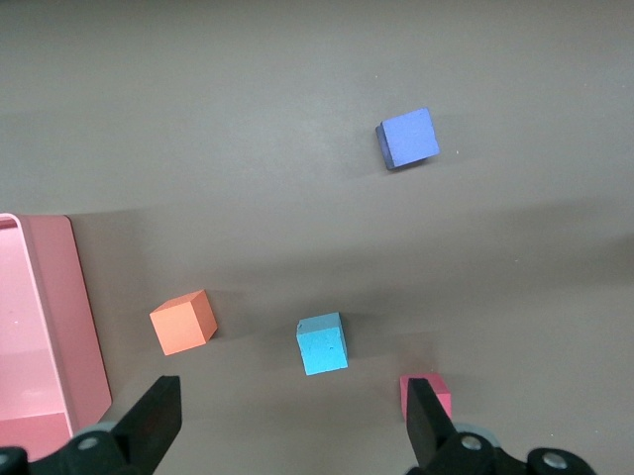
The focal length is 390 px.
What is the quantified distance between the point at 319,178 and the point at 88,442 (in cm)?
46.1

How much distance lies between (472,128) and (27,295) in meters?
0.685

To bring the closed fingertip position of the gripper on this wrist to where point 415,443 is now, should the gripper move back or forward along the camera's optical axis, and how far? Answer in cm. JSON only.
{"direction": "back", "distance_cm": 2.9}

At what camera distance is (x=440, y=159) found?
0.531 m

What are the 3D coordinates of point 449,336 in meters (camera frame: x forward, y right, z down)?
(0.569, 0.192, 0.142)

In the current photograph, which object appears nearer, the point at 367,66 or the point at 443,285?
the point at 367,66

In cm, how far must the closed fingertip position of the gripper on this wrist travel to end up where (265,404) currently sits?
47.1

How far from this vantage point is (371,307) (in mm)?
564

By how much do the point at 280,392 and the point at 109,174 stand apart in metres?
0.407

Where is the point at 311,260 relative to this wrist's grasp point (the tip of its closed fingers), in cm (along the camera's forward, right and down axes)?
(39.1, -0.2, -3.5)

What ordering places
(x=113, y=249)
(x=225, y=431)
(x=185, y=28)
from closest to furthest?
(x=185, y=28), (x=113, y=249), (x=225, y=431)

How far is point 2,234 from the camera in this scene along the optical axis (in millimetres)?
549

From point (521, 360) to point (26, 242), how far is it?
686 millimetres

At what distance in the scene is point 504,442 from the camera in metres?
0.594

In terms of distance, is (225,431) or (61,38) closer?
(61,38)

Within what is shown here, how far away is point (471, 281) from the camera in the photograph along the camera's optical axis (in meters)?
0.556

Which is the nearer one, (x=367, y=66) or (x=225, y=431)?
(x=367, y=66)

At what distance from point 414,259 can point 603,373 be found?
1.119 feet

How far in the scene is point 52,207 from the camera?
54.9 cm

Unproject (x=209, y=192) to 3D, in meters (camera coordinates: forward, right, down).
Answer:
(0.543, -0.156, -0.070)

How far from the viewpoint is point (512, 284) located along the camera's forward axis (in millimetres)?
556

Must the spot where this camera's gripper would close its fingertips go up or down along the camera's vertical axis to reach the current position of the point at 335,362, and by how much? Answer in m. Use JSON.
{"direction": "down", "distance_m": 0.099}

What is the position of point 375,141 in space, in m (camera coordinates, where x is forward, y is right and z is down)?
(0.529, 0.077, -0.139)

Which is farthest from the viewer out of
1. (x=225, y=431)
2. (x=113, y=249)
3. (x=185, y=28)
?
(x=225, y=431)

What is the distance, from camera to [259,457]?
60.4 cm

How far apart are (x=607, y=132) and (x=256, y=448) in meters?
0.693

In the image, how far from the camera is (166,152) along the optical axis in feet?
1.756
